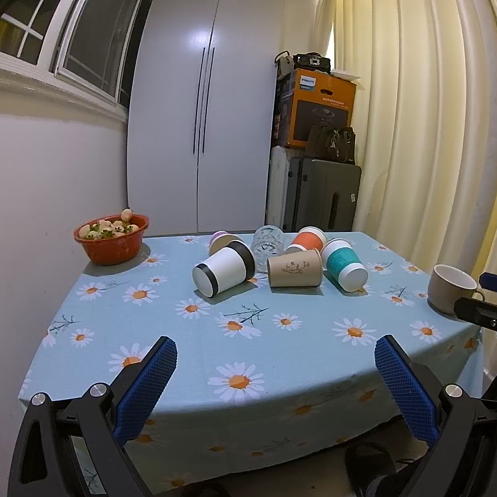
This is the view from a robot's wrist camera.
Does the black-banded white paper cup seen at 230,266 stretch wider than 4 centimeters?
yes

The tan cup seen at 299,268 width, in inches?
2.4 inches

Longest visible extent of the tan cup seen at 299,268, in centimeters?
9.2 centimeters

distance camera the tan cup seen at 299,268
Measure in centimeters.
41.8 centimeters

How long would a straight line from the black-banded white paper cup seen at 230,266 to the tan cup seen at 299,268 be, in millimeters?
115 millimeters

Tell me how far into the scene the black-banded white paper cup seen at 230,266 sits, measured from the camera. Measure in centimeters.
39.6 centimeters

